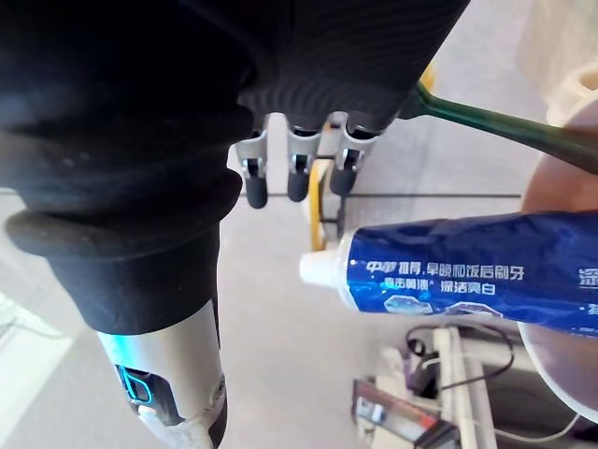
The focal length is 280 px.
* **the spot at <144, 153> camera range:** 4.6 cm
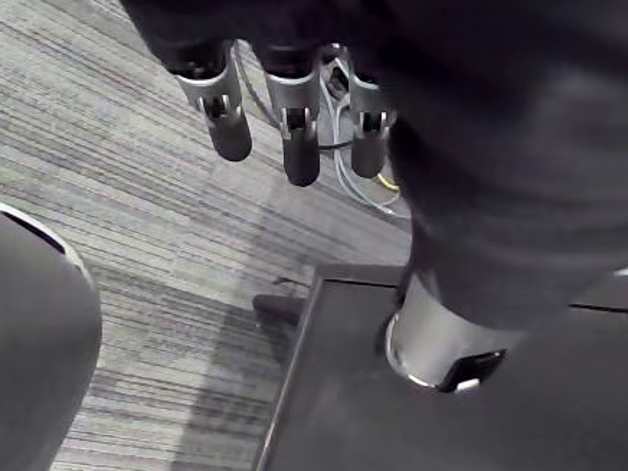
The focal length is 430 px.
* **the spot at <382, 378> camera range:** 28.9 cm
